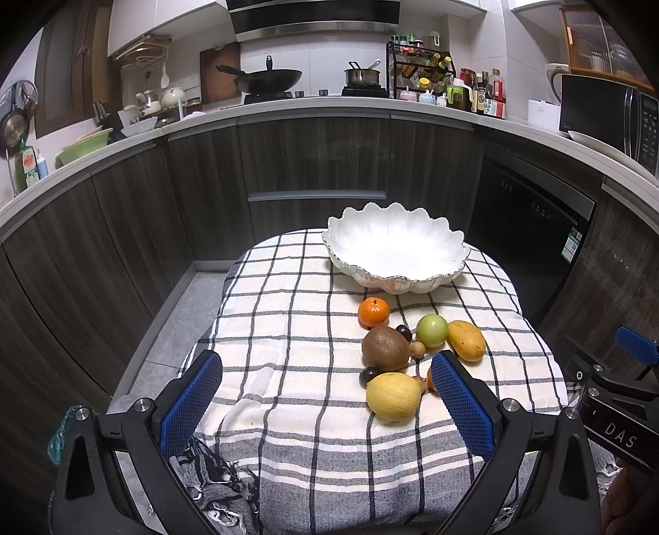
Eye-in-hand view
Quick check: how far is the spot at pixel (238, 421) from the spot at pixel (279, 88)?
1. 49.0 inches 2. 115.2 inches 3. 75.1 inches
1.
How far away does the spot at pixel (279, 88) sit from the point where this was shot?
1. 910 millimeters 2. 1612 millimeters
1.
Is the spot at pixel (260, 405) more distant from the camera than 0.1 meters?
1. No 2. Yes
2.
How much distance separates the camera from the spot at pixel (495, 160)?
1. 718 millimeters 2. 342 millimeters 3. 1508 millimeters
1.
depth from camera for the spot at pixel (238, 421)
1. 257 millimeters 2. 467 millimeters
1.
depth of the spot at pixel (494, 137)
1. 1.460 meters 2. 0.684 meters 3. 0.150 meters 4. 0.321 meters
2.
